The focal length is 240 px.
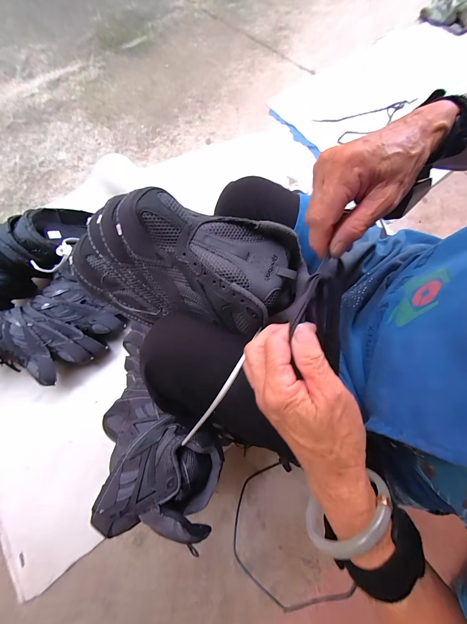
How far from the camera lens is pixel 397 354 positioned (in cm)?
20.6

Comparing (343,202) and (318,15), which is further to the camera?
(318,15)

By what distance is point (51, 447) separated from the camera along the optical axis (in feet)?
2.084

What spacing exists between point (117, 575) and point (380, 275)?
83.2 cm

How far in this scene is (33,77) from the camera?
1.296m

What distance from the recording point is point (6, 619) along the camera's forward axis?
52.4cm

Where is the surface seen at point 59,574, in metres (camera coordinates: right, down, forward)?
(-0.391, 0.590, 0.550)

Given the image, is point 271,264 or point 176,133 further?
point 176,133

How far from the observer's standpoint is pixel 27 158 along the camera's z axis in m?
1.044

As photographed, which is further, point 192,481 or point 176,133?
point 176,133

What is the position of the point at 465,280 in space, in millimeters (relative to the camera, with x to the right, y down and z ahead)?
(172, -24, 181)

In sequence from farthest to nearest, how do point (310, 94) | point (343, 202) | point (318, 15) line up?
point (318, 15), point (310, 94), point (343, 202)

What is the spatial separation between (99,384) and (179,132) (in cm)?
108.4

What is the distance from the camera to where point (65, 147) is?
1.068 metres

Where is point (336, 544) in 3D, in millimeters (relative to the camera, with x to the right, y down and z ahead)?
(67, 152, 160)

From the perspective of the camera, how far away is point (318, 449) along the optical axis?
0.536 ft

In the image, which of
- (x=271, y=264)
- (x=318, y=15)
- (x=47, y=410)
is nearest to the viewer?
(x=271, y=264)

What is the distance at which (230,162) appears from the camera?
3.592 ft

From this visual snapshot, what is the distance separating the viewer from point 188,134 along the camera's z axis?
108.2 centimetres

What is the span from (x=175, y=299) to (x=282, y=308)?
5.17 inches

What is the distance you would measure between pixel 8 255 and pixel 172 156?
715 millimetres

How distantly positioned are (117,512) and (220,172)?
3.914 ft

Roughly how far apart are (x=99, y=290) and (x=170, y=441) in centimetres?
23.8
